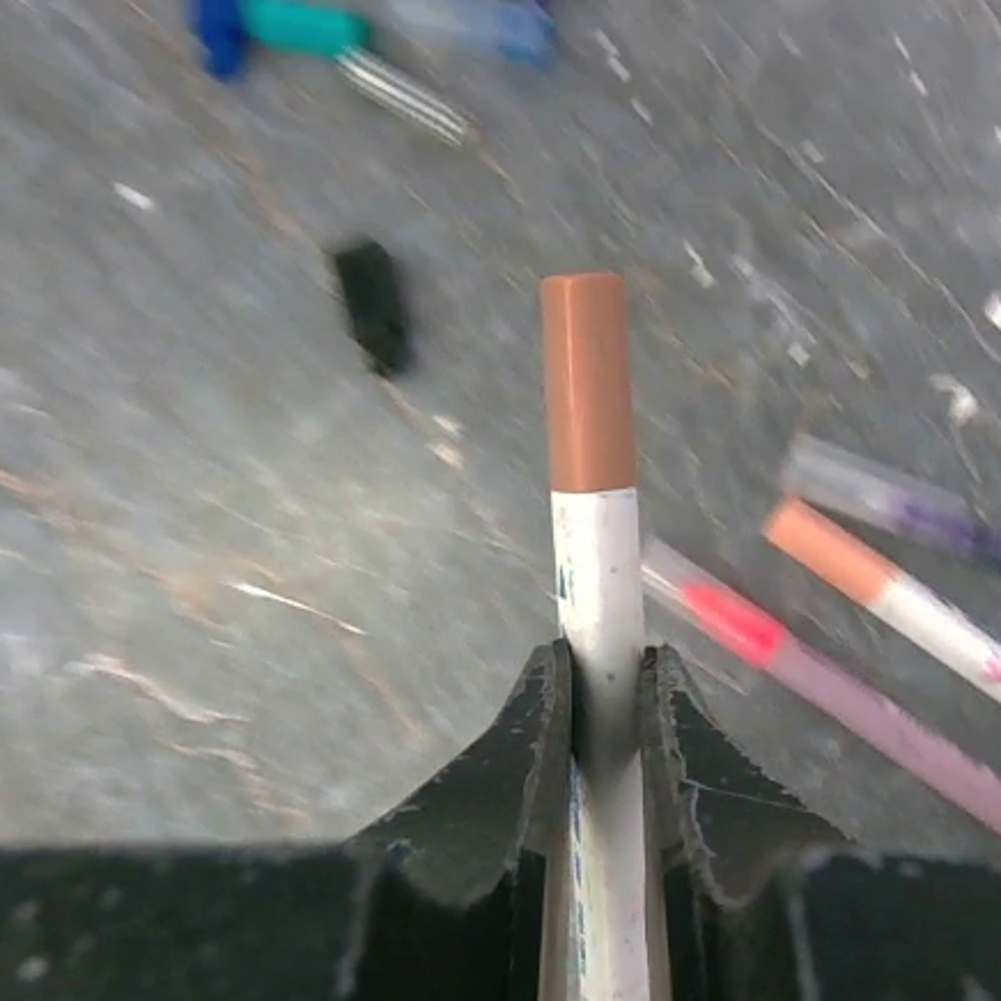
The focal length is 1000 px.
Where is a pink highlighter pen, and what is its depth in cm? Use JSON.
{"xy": [685, 586], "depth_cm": 24.2}
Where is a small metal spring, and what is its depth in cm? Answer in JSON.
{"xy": [386, 86], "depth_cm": 25.7}
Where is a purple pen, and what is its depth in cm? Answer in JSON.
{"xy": [866, 492], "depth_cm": 23.6}
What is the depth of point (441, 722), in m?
0.243
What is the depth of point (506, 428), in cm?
25.0
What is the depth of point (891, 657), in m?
0.238
